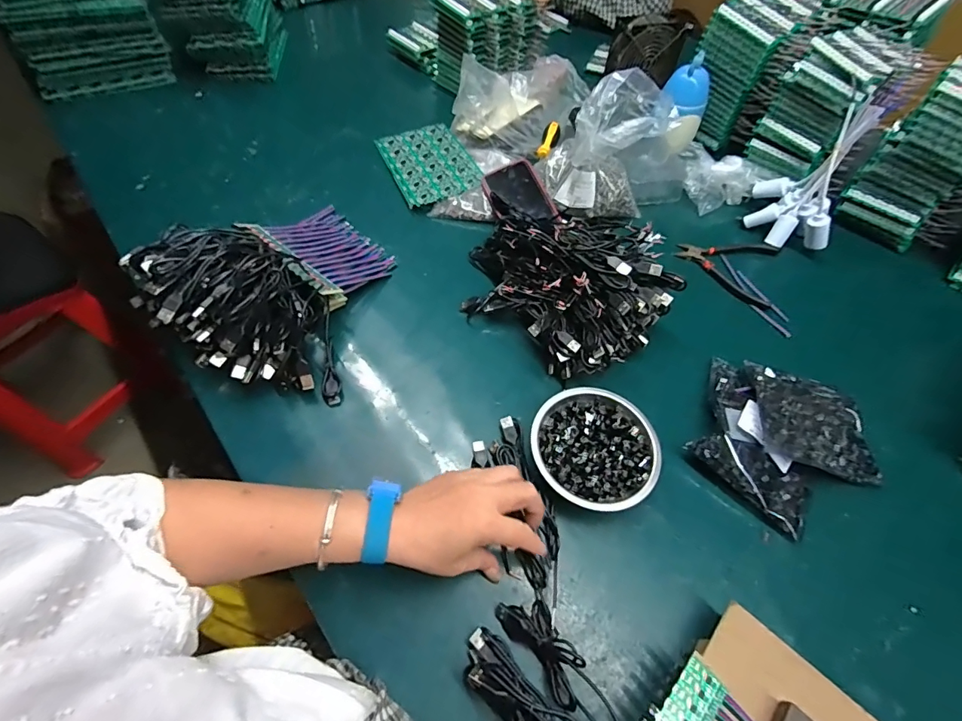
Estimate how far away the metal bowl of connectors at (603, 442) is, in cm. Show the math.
Opposite edges: (530, 450), (661, 450)
Actual size ≈ 13.9 cm
Size in pixels = 661 − 530 = 131 px
Focal length ≈ 440 px
Depth = focal length × actual size ÷ size in pixels = 440 × 13.9 ÷ 131 = 46.7 cm
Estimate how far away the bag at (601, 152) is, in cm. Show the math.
Opposite edges: (535, 165), (685, 165)
Actual size ≈ 21.9 cm
Size in pixels = 685 − 535 = 150 px
Depth = focal length × actual size ÷ size in pixels = 440 × 21.9 ÷ 150 = 64.2 cm
